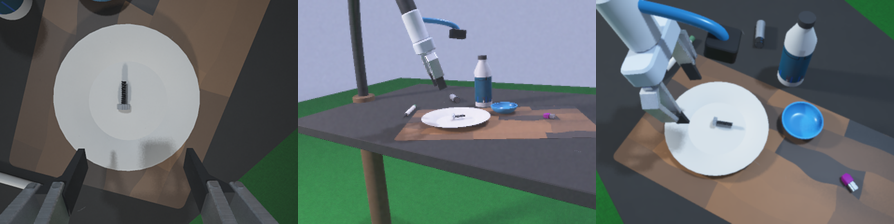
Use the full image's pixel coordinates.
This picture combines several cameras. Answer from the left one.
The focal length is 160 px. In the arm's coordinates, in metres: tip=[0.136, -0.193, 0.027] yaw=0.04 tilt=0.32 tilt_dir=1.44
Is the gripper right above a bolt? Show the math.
Bolt: at (123, 102)
Where the gripper would land: (132, 128)
Error right in the picture ~ -0.012 m
Error up in the picture ~ 0.041 m
Picture right, in the arm's axes = (cos(yaw), sin(yaw)) = (cos(0.04), sin(0.04)) = (0.999, 0.040)
Picture up, in the arm's axes = (-sin(yaw), cos(yaw)) = (-0.040, 0.999)
Move = error right * picture right + error up * picture up = -0.012 * (0.999, 0.040) + 0.041 * (-0.040, 0.999) = (-0.014, 0.040) m
New position = tip + move = (0.136, -0.193) + (-0.014, 0.040) = (0.122, -0.153) m
Distance to move = sqrt((-0.014)**2 + 0.040**2) = 0.042 m
Lined up (within 0.02 m)? 0.042 >= 0.02, so no
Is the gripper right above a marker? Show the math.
Marker: at (2, 177)
Where the gripper would land: (132, 128)
Error right in the picture ~ -0.189 m
Error up in the picture ~ -0.070 m
Picture right, in the arm's axes = (cos(yaw), sin(yaw)) = (cos(0.04), sin(0.04)) = (0.999, 0.040)
Picture up, in the arm's axes = (-sin(yaw), cos(yaw)) = (-0.040, 0.999)
Move = error right * picture right + error up * picture up = -0.189 * (0.999, 0.040) + (-0.070) * (-0.040, 0.999) = (-0.186, -0.077) m
New position = tip + move = (0.136, -0.193) + (-0.186, -0.077) = (-0.050, -0.270) m
Distance to move = sqrt((-0.186)**2 + (-0.077)**2) = 0.201 m
Lined up (within 0.02 m)? 0.201 >= 0.02, so no
